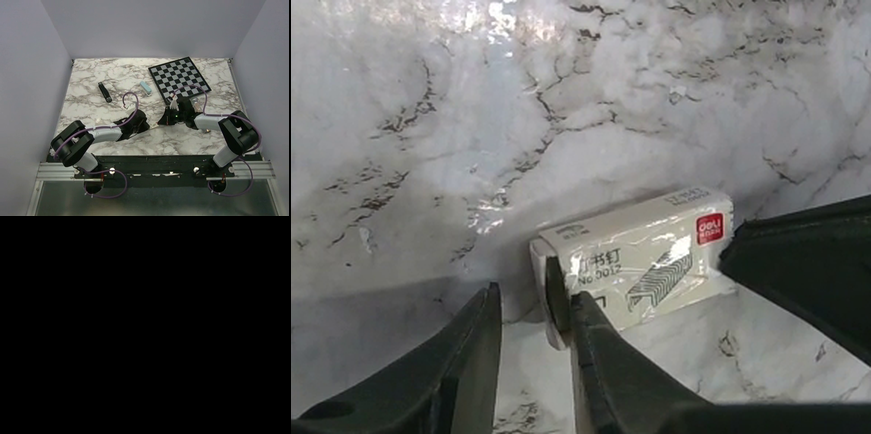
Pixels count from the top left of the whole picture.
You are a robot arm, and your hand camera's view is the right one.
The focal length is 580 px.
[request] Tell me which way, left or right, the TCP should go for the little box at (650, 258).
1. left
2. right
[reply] 2. right
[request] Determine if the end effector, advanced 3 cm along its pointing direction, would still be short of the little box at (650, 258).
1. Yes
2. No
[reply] 2. No
